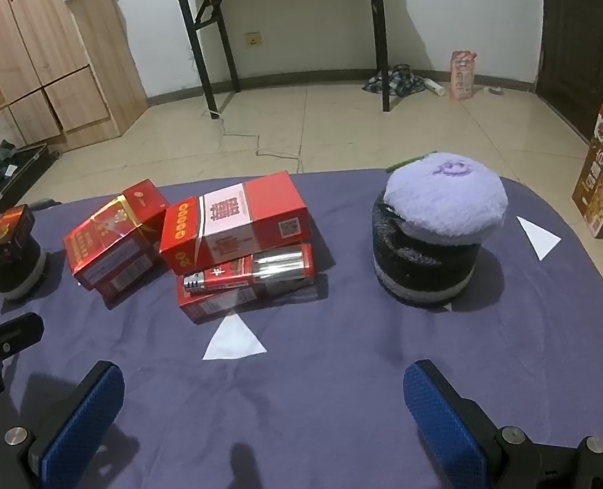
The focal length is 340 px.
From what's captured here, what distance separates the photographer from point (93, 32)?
4.492 feet

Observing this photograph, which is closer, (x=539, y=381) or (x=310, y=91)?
(x=539, y=381)

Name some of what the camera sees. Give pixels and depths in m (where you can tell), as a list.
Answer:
- black cylinder [419,268]: 0.169 m
- lilac plush [445,202]: 0.143 m
- red lighter [252,274]: 0.198 m
- flatter red box [225,299]: 0.206 m
- white band [236,224]

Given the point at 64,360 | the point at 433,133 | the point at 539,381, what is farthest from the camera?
the point at 433,133

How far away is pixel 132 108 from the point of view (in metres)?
1.820

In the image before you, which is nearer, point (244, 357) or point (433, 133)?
point (244, 357)

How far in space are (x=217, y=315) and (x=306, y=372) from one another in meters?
0.068

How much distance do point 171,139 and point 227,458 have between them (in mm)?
1667

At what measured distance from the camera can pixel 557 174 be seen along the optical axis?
1166mm

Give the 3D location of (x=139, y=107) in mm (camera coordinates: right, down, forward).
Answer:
(-958, -859, 1896)

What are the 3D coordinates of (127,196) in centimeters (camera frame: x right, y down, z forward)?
(-12.8, -3.8, 24.2)

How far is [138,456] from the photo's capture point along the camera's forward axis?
15.5 centimetres

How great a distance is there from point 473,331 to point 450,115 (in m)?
1.617

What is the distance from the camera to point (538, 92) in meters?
1.659

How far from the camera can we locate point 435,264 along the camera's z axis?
16.4 centimetres

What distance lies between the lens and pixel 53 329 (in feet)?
0.734

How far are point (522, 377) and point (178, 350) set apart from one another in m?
0.202

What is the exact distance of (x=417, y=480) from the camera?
135 millimetres
